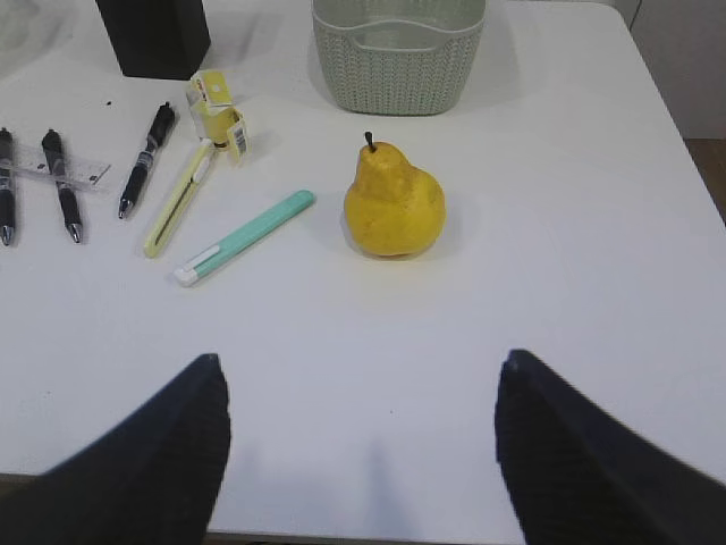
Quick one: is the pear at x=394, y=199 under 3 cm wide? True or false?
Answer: false
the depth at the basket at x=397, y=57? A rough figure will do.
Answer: 47 cm
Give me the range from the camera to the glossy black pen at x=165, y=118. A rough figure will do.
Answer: 51 cm
